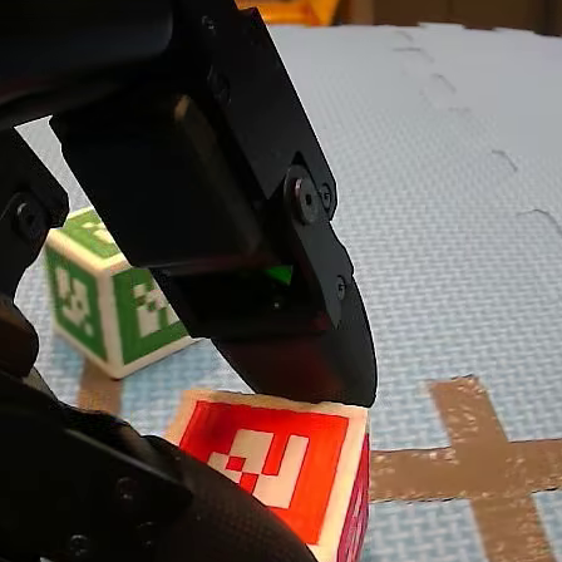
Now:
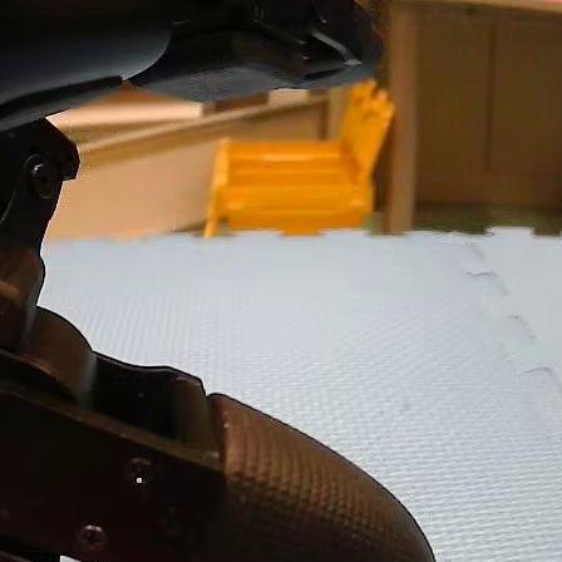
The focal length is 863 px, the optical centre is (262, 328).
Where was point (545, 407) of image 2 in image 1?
[463, 136]
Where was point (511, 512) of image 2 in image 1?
[422, 206]
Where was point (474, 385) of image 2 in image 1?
[395, 119]
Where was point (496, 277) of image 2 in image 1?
[427, 51]
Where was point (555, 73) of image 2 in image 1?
out of view
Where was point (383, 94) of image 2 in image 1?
out of view
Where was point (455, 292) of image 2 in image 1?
[385, 59]
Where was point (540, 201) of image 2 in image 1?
hidden
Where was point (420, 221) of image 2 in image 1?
hidden
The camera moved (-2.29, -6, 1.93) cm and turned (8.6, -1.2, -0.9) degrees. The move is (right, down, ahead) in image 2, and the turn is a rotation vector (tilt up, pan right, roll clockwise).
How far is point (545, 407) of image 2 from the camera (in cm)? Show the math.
Match in image 1: (463, 136)
Lens distortion: too large to triangulate
Depth ~ 33.7 cm
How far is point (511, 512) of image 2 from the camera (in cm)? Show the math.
Match in image 1: (422, 206)
Lens distortion: too large to triangulate
Depth ~ 27.5 cm
